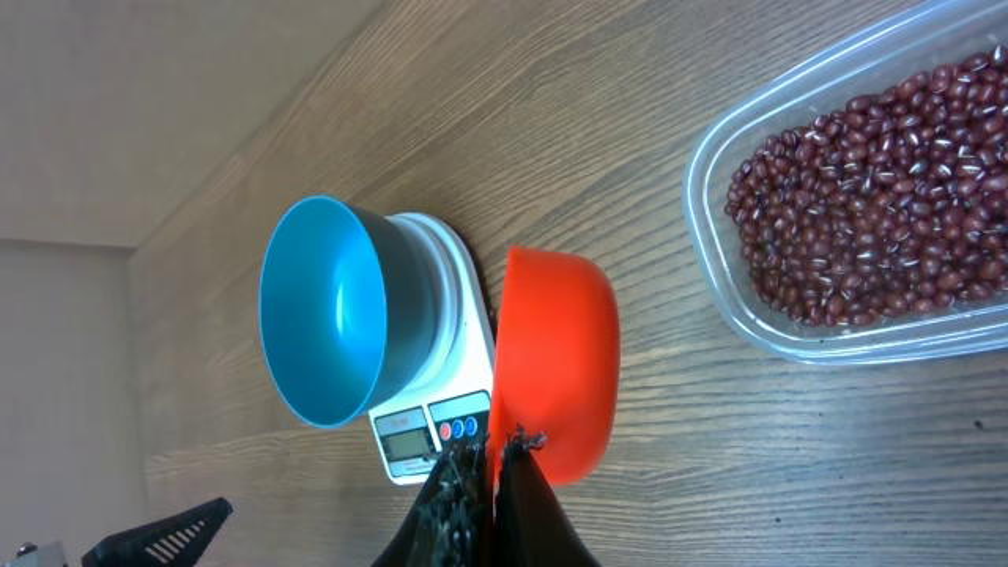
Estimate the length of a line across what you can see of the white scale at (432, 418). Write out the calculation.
Physical size ~ 21.1 cm
Opposite edges: (422, 480), (448, 226)
Size in pixels = sqrt((448 - 422)**2 + (480 - 226)**2) = 255 px
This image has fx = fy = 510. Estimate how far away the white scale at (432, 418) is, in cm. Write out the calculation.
Distance = focal length * physical size / size in pixels = 510 * 21.1 / 255 = 42.2 cm
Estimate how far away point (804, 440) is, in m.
0.265
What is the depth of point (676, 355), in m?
0.308
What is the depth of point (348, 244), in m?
0.426
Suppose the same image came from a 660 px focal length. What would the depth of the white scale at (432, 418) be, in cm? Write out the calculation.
Distance = focal length * physical size / size in pixels = 660 * 21.1 / 255 = 54.6 cm
